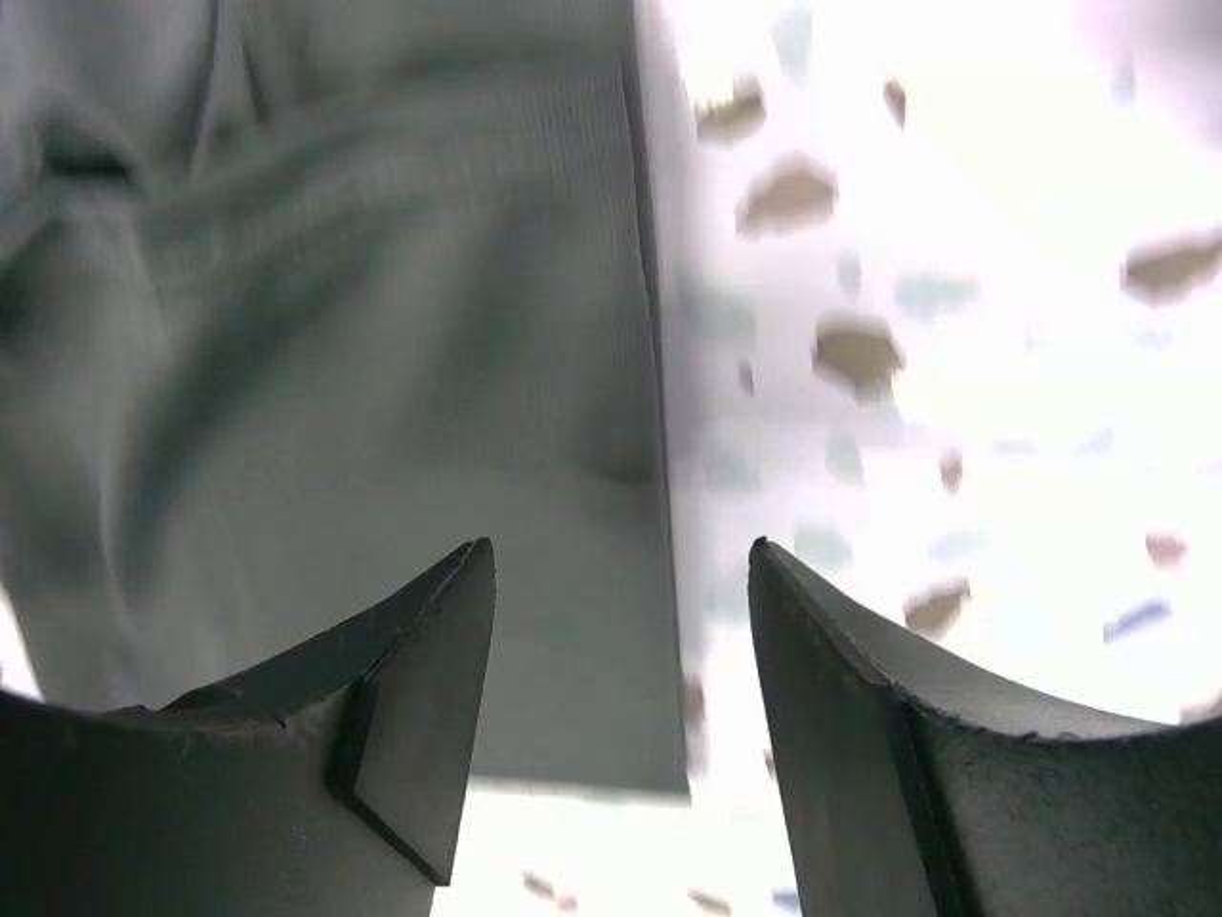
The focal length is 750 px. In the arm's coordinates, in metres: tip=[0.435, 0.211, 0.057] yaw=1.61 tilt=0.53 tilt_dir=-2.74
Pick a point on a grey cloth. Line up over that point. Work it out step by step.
Grey cloth: at (329, 329)
Where the gripper would land: (656, 479)
Offset right in the image ≈ -0.083 m
Offset up in the image ≈ 0.035 m
Image right, in the arm's axes = (cos(yaw), sin(yaw)) = (cos(1.61), sin(1.61)) = (-0.039, 0.999)
Image up, in the arm's axes = (-sin(yaw), cos(yaw)) = (-0.999, -0.039)
Move = offset right * image right + offset up * image up = -0.083 * (-0.039, 0.999) + 0.035 * (-0.999, -0.039) = (-0.032, -0.084) m
Target = tip + move = (0.435, 0.211) + (-0.032, -0.084) = (0.403, 0.127) m
Distance to move = sqrt((-0.032)^2 + (-0.084)^2) = 0.090 m
Lined up already (within 0.02 m)? 0.090 >= 0.02, so no
